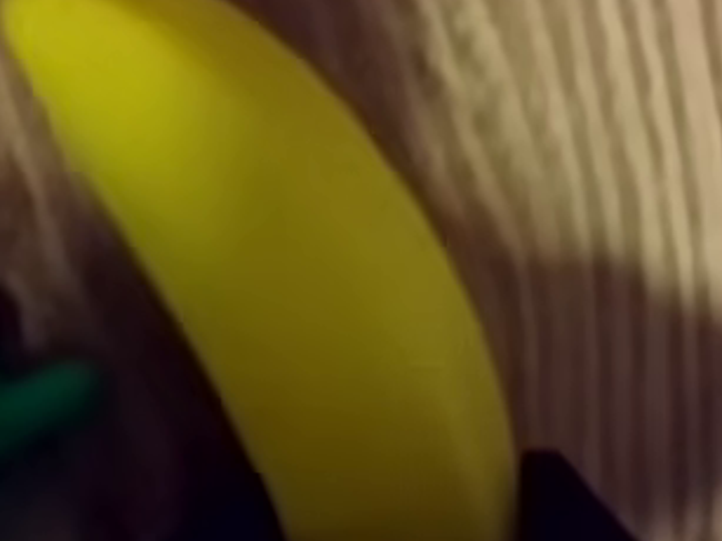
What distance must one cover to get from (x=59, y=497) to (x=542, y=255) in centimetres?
7.9

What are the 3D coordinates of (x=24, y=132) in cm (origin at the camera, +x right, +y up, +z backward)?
(-4.5, 1.8, -11.5)

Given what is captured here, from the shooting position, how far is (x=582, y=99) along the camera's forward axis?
11.9 centimetres

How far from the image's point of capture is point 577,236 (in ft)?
0.406

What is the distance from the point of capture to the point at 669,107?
4.67 inches

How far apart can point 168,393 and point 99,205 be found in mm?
28

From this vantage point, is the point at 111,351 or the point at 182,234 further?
the point at 111,351

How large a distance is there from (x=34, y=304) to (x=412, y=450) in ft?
0.185

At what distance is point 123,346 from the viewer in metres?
0.124

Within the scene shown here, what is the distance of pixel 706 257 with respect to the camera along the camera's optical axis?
124 mm

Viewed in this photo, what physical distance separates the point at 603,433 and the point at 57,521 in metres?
0.084

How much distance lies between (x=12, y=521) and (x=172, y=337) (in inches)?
1.61

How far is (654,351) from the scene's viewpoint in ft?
0.421

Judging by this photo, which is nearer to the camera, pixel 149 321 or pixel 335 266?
pixel 335 266

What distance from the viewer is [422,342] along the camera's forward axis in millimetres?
102

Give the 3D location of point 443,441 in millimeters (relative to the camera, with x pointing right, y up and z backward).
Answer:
(9, -20, -104)

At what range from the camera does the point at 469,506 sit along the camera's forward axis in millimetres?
106

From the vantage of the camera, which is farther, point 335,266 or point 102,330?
point 102,330

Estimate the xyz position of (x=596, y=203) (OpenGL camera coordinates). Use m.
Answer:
(0.032, 0.009, -0.122)

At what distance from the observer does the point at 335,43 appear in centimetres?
11.5

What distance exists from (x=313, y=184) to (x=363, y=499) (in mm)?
38
